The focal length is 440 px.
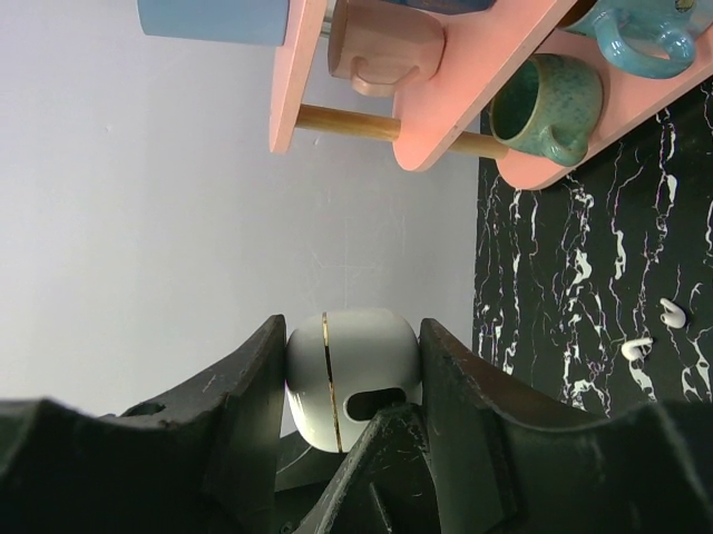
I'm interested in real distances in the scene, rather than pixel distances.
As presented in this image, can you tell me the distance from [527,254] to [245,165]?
44.3 centimetres

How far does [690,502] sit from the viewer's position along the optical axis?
0.03 meters

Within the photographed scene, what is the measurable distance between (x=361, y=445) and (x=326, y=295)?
57.8 cm

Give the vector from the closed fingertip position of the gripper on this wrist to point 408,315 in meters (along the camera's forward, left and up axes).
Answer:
(0.604, -0.083, -0.056)

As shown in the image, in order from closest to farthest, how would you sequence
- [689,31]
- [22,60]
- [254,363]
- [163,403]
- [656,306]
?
[163,403] < [254,363] < [689,31] < [656,306] < [22,60]

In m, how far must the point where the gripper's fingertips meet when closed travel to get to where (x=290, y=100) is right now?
0.30

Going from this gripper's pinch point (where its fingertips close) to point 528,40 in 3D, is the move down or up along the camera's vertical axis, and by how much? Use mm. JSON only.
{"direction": "up", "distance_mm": 198}

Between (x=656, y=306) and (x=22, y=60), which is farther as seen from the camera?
(x=22, y=60)

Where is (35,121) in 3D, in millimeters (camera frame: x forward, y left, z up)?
(606, 457, 211)

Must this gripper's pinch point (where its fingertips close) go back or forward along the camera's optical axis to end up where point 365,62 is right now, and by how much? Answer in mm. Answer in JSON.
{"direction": "forward", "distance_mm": 280}

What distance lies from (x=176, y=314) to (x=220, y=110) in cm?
32.0

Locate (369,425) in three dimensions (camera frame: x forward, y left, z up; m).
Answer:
(0.137, -0.003, -0.049)

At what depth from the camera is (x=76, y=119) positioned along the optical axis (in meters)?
0.62

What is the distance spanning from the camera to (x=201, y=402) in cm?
8.0

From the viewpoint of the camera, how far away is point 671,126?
0.42 meters

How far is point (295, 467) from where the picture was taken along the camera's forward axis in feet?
0.66

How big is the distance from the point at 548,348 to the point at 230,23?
51.5cm

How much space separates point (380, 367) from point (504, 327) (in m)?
0.56

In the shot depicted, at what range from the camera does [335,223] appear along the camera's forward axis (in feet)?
2.36

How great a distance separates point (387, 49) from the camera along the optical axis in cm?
43.2

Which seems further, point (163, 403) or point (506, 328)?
point (506, 328)

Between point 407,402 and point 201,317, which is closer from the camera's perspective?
point 407,402

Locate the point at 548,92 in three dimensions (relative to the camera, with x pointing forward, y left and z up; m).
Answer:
(0.429, -0.186, 0.177)

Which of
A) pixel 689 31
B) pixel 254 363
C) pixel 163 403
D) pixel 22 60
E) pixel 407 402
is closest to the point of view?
pixel 163 403

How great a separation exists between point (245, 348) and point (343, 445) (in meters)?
0.05

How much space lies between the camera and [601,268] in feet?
1.60

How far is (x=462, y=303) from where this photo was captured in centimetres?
77.6
